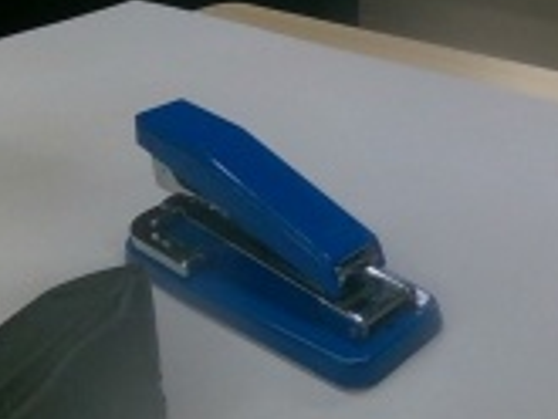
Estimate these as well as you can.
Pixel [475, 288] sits 27 cm from the camera.
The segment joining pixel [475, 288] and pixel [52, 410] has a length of 22 cm.
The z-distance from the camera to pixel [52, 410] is 7 cm.
